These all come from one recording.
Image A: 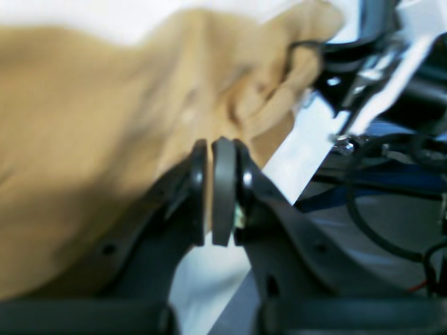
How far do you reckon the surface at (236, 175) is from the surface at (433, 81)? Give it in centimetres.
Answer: 23.4cm.
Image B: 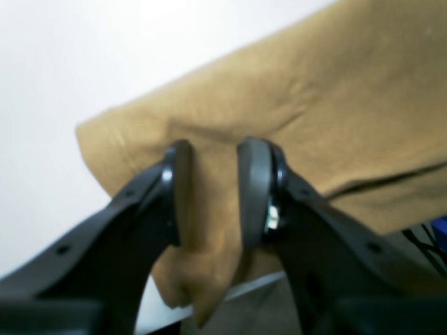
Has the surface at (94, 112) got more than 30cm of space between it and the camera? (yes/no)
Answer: No.
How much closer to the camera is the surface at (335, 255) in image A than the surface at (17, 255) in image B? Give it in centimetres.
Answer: 8.9cm.
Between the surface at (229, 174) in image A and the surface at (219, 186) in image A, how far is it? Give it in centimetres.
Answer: 0.6cm.
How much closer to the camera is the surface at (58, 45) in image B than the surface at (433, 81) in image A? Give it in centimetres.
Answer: 10.6cm.
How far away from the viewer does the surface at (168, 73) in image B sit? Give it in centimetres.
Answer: 12.4cm.
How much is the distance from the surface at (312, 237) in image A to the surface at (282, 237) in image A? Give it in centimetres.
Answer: 0.8cm.
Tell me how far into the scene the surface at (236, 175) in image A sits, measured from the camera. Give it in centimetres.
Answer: 9.7cm.
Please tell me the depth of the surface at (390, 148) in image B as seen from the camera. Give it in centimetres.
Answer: 13.9cm.
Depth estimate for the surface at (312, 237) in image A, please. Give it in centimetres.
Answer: 6.8cm.
